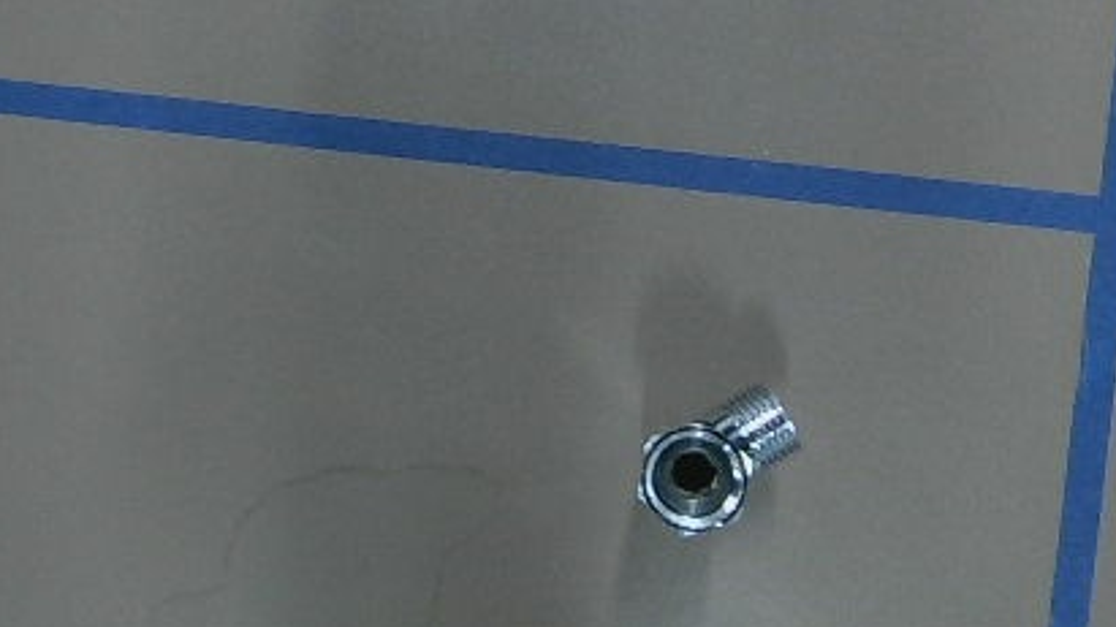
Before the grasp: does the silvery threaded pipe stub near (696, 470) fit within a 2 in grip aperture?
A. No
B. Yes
B.
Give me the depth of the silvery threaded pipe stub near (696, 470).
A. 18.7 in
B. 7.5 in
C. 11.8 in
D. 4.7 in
C.
